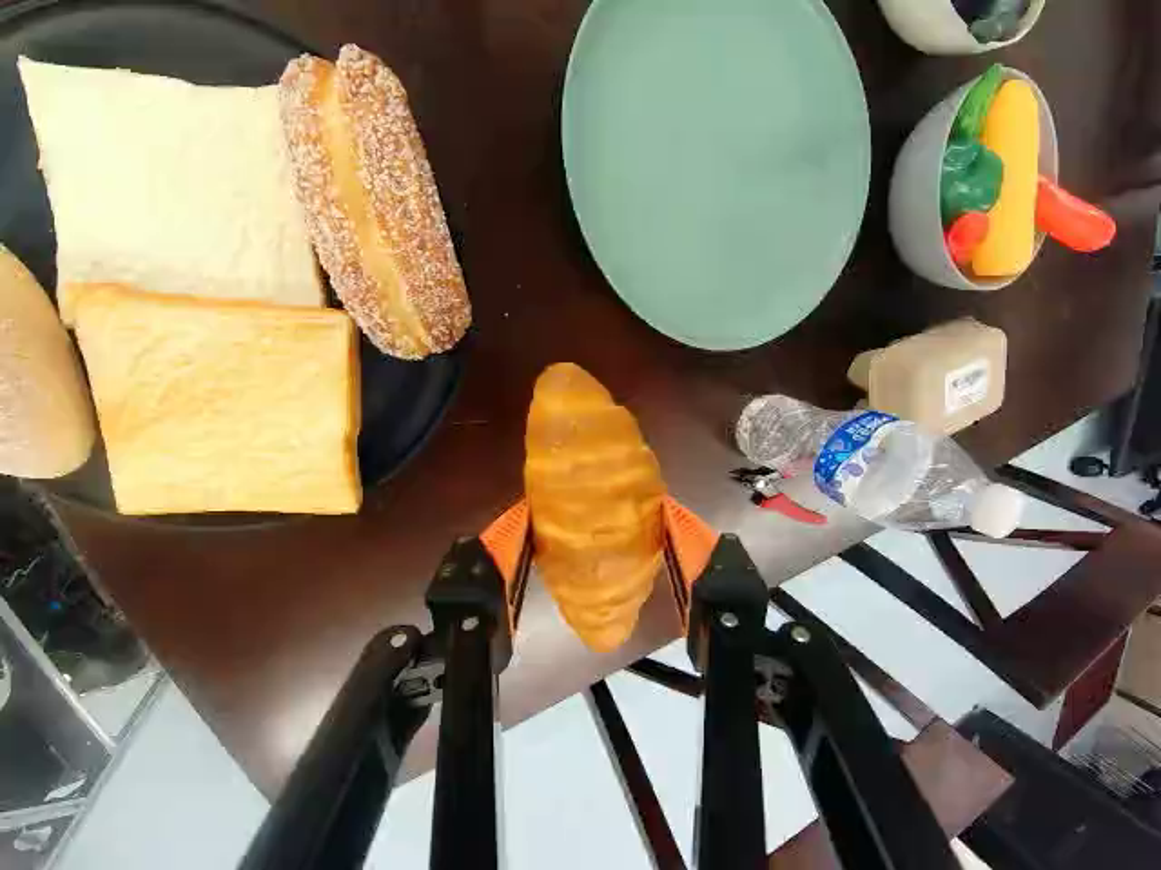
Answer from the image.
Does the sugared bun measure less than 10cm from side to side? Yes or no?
Yes.
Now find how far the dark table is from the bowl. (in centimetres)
31.5
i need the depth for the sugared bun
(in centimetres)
18.5
